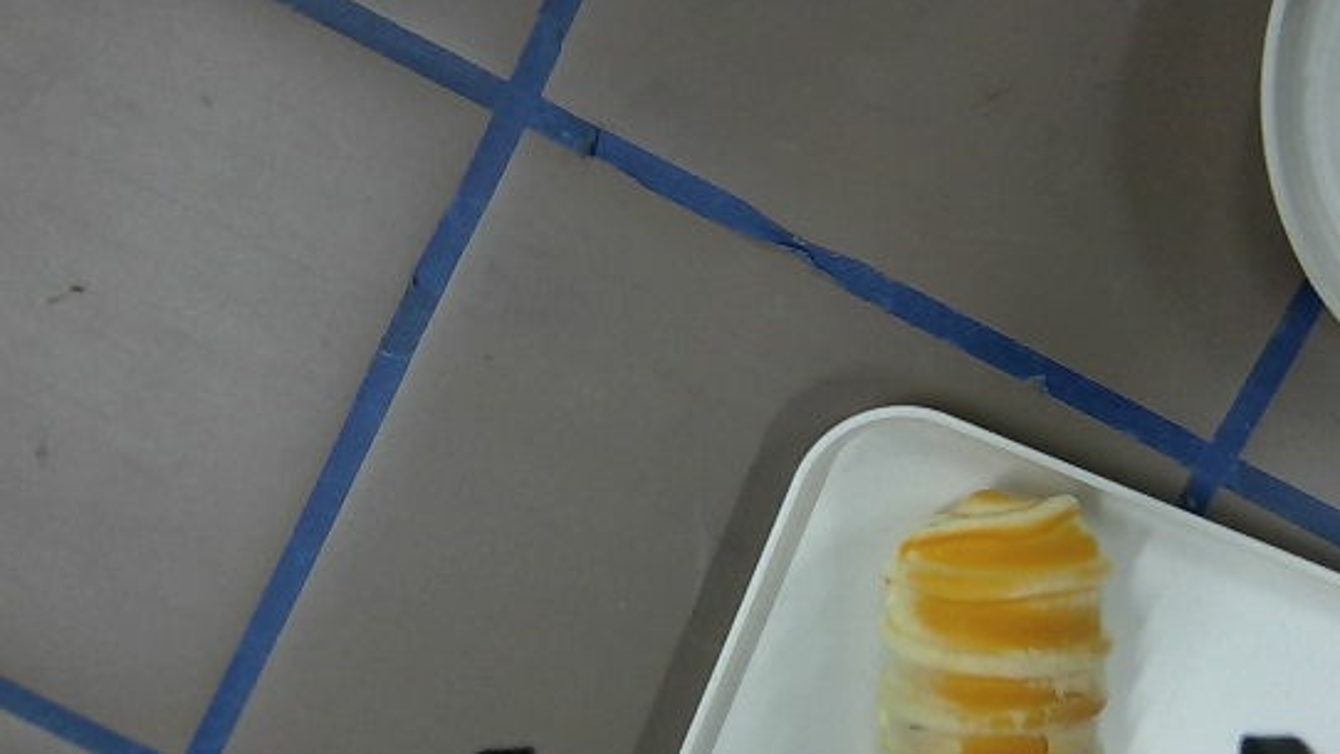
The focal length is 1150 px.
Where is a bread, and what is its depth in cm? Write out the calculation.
Position in the image: (992, 686)
Endpoints: (880, 716), (1095, 726)
Size in pixels = √((1095 − 880)² + (726 − 716)²) = 215 px
Real size ≈ 6.1 cm
Depth = focal length × real size / size in pixels = 1150 × 6.1 / 215 = 32.6 cm
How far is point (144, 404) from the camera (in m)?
0.34
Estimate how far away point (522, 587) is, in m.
0.35
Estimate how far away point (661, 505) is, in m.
0.35
